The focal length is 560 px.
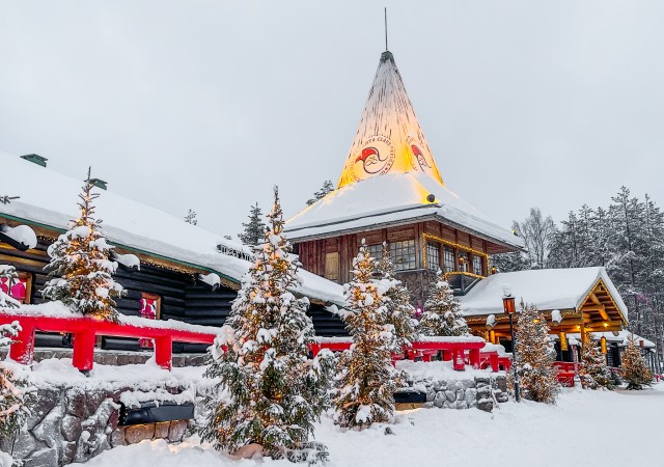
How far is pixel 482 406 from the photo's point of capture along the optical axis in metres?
13.0

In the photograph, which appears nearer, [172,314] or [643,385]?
[172,314]

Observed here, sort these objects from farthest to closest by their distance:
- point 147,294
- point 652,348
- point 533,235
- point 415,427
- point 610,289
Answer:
point 533,235 → point 652,348 → point 610,289 → point 147,294 → point 415,427

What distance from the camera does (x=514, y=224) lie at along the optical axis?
210 ft

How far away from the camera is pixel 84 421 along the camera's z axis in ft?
19.4

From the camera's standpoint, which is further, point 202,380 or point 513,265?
point 513,265

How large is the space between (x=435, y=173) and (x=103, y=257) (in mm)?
24103

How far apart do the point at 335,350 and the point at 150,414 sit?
599cm

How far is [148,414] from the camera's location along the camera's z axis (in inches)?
257

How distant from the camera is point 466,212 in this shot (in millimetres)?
26938

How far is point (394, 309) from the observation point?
1289 centimetres

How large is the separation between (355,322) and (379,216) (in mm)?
13830

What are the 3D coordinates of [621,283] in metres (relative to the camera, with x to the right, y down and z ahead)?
(24.91, 4.32, 47.94)

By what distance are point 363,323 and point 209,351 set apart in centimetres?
391

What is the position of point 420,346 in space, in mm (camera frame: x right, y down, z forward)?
(2150, 2728, 13523)

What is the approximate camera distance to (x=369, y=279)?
11711mm

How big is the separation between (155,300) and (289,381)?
23.1 ft

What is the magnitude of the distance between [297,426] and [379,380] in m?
3.55

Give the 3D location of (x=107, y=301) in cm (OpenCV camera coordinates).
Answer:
(-289, 88, 719)

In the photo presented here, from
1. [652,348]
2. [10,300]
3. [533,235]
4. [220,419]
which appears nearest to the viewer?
[10,300]

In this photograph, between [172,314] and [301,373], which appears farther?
[172,314]

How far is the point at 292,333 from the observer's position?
7.83m

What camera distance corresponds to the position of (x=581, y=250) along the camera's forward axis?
53.9 m
